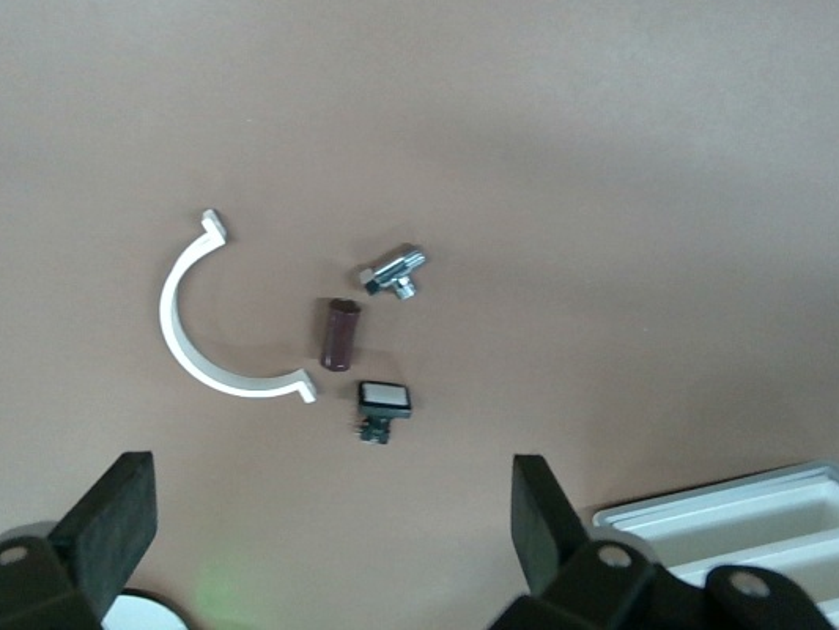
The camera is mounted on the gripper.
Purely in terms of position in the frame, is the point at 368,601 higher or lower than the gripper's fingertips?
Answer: lower
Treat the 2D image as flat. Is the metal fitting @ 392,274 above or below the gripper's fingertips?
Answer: above
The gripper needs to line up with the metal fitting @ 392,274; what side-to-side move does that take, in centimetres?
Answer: right 2.8 centimetres
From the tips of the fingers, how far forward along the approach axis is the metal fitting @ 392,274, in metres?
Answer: 0.378 metres
